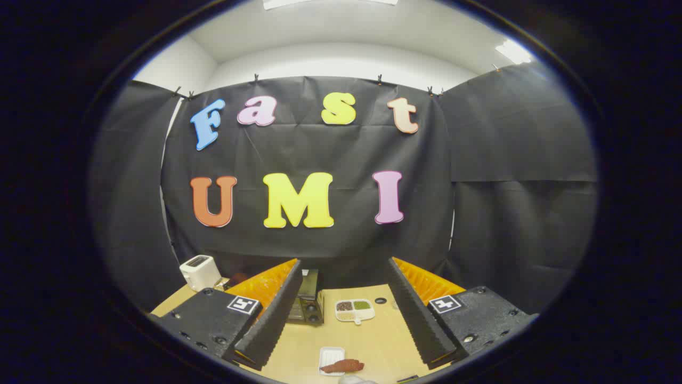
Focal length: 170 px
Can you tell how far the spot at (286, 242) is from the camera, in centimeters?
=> That's 80.1 centimeters.
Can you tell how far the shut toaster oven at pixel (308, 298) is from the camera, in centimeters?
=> That's 41.8 centimeters.
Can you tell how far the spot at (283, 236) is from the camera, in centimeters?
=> That's 80.2 centimeters.
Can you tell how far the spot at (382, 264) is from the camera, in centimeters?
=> That's 85.5 centimeters.
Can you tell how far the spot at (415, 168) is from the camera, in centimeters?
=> That's 86.9 centimeters.
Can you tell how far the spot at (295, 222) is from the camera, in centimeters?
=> That's 82.0 centimeters.
